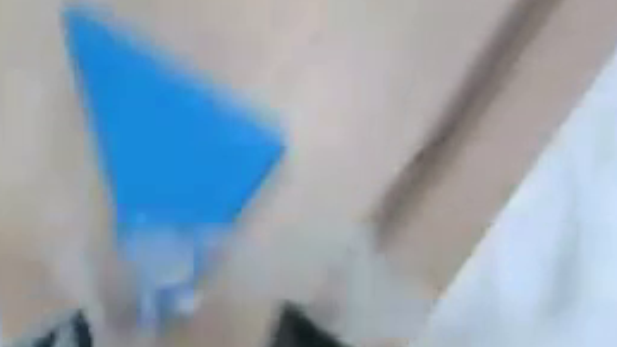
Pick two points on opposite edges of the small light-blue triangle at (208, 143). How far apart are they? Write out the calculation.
True size ≈ 2.5 cm
Edges: (98, 170), (272, 128)
Size in the image = sqrt((272 - 98)^2 + (170 - 128)^2) = 179 px
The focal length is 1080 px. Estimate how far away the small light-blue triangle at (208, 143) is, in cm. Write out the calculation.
Distance = focal length * true size / size in the image = 1080 * 2.5 / 179 = 15.1 cm
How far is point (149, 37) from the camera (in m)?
0.15
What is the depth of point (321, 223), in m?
0.15
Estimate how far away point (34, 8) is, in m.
0.15
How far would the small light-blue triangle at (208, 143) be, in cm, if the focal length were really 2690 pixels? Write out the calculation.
Distance = focal length * true size / size in the image = 2690 * 2.5 / 179 = 37.6 cm
